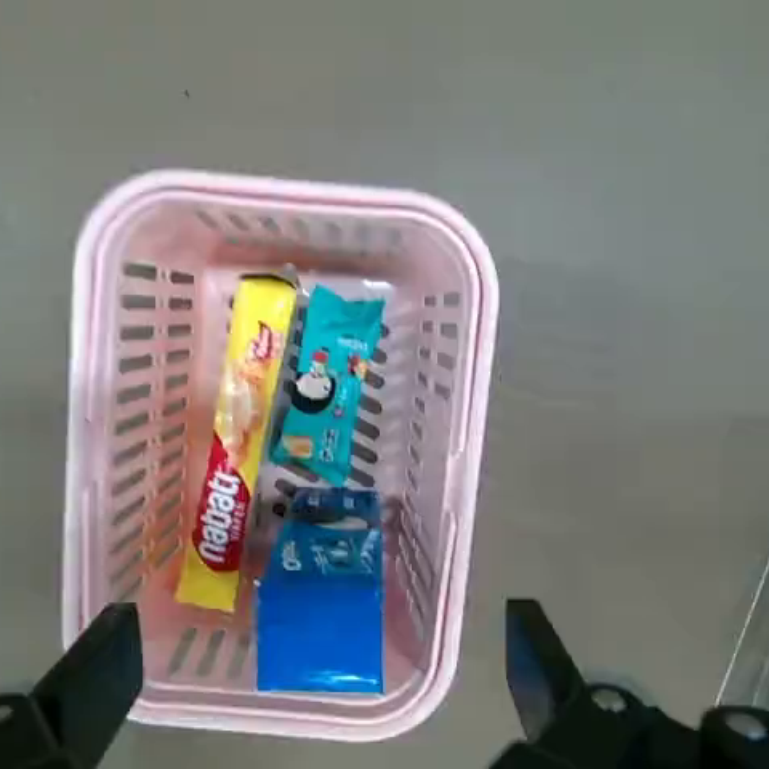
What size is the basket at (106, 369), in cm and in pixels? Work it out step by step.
Physical size: about 27.3 cm
Edges: (245, 733), (296, 181)
Size in pixels = sqrt((296 - 245)^2 + (733 - 181)^2) = 554 px
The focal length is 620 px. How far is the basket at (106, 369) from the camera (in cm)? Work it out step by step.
Depth = focal length * physical size / size in pixels = 620 * 27.3 / 554 = 30.6 cm
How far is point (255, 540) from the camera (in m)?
0.449
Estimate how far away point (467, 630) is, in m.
0.469
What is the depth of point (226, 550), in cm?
36.1
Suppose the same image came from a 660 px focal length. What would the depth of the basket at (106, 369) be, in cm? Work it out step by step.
Depth = focal length * physical size / size in pixels = 660 * 27.3 / 554 = 32.5 cm
